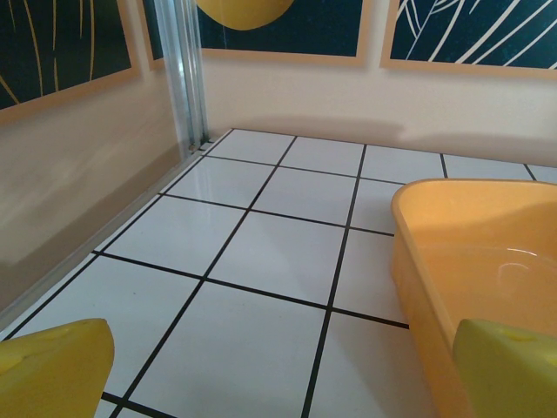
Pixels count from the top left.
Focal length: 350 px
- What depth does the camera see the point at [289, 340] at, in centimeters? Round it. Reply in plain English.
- In this image, the depth of the point at [289, 340] is roughly 23 centimeters.
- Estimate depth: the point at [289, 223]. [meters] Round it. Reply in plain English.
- The depth of the point at [289, 223] is 0.33 meters.
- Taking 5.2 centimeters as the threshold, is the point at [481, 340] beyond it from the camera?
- yes
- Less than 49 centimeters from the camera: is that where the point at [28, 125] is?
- yes
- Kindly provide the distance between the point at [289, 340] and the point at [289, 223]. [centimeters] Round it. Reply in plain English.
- The straight-line distance between the point at [289, 340] and the point at [289, 223] is 13 centimeters.
